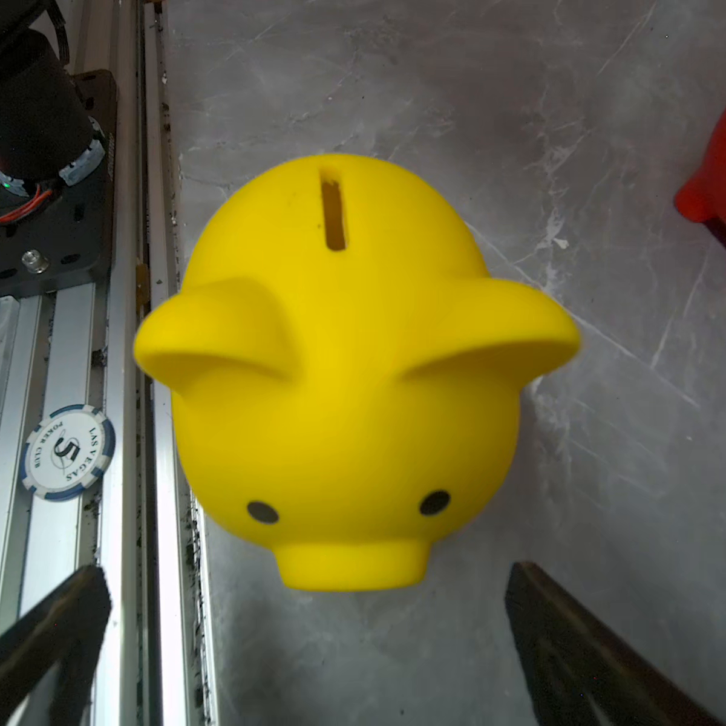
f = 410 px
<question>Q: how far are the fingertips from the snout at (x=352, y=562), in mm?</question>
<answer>13 mm</answer>
